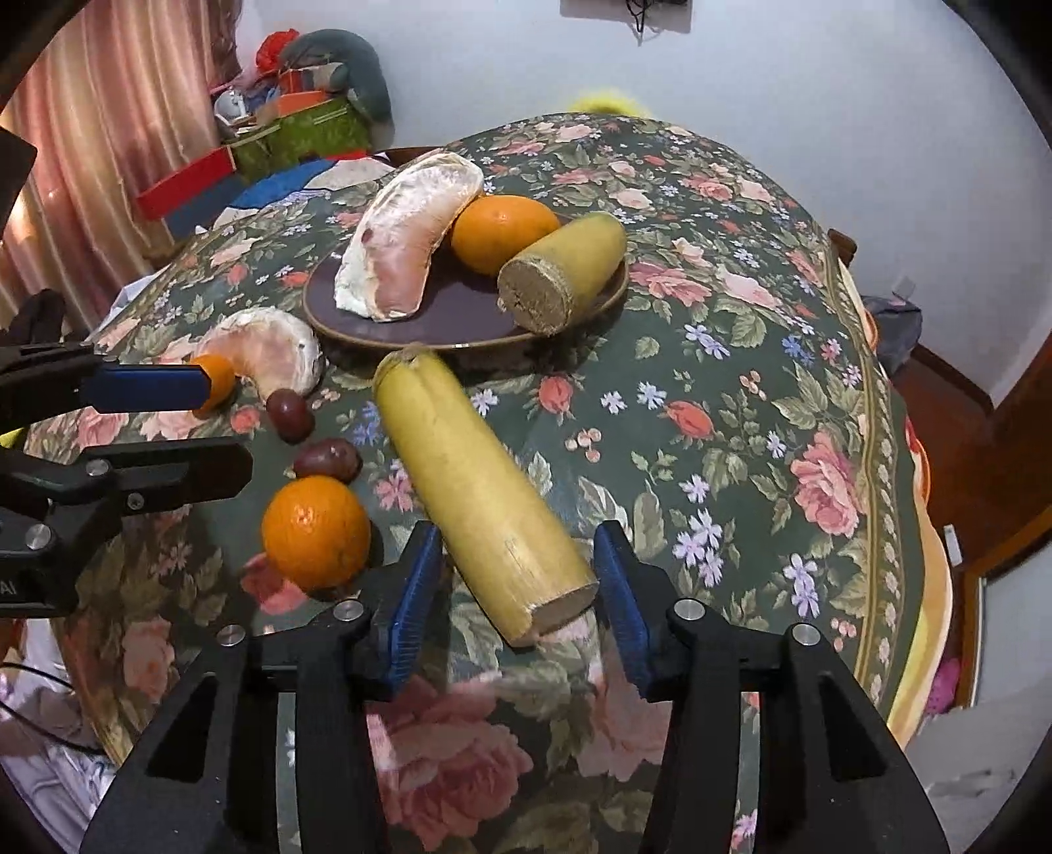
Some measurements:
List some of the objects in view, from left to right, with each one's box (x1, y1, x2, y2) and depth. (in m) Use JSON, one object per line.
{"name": "peeled pomelo segment", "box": [195, 307, 325, 401], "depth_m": 0.184}
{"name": "green box", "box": [227, 122, 280, 183], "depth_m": 1.063}
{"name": "orange fruit", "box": [261, 475, 371, 591], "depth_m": 0.109}
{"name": "green box", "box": [268, 98, 370, 171], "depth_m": 1.122}
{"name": "brown plate", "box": [303, 245, 628, 351], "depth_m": 0.213}
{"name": "peeled pomelo segment", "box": [335, 151, 484, 321], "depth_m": 0.197}
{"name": "yellow sugarcane piece", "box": [373, 345, 598, 646], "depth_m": 0.103}
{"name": "orange fruit", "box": [451, 195, 560, 276], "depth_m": 0.200}
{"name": "yellow sugarcane piece", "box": [498, 212, 627, 336], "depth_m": 0.145}

